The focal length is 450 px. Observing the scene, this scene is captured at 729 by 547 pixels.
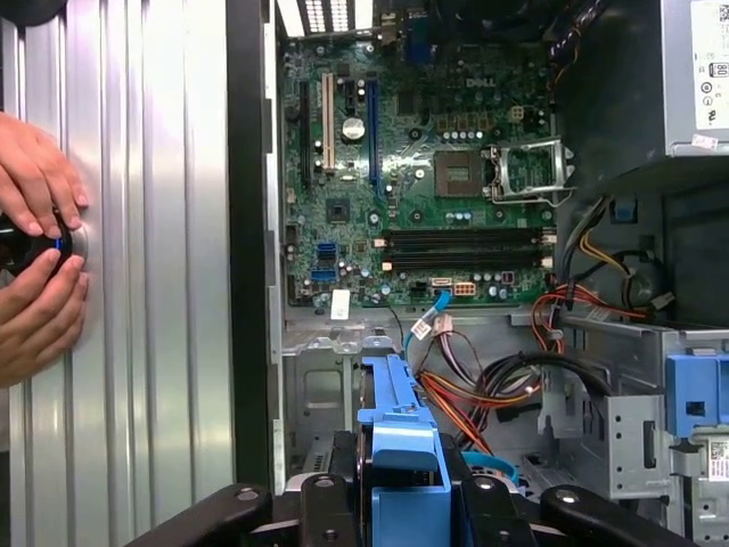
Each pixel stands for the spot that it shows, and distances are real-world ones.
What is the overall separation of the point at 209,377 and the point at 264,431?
198mm

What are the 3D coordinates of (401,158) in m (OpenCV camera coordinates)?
(0.033, -0.109, 0.409)

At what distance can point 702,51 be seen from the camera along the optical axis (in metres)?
0.270

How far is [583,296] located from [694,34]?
7.53 inches

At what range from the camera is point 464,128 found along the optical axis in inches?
15.83

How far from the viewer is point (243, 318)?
252mm

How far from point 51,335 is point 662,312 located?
551 mm

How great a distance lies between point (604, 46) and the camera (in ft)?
1.094

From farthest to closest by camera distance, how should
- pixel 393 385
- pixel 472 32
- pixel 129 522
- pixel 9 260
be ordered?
1. pixel 129 522
2. pixel 9 260
3. pixel 472 32
4. pixel 393 385

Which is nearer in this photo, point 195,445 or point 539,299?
point 539,299

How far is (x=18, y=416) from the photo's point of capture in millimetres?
423

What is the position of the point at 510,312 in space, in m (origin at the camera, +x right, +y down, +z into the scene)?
(0.135, 0.031, 0.416)

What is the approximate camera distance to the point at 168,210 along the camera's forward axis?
0.427 m

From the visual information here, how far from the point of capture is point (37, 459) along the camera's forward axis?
42.4 centimetres

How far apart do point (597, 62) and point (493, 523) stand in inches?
14.37

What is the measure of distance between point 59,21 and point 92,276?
24.6 cm

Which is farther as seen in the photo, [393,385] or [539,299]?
[539,299]

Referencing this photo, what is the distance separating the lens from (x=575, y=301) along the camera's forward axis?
0.374 meters

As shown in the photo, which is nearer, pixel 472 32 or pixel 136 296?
pixel 472 32

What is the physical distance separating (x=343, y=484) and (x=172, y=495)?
1.306 feet

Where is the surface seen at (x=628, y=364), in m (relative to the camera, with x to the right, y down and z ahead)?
(0.176, 0.057, 0.299)

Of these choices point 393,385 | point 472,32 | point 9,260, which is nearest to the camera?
point 393,385

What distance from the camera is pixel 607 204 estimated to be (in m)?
0.395
